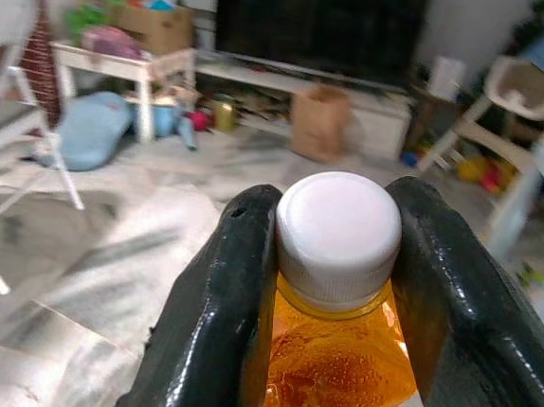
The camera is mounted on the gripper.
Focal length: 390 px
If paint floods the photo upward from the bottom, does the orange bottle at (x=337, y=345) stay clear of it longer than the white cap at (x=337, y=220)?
No
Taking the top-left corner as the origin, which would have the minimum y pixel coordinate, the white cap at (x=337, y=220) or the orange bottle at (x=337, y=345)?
The white cap
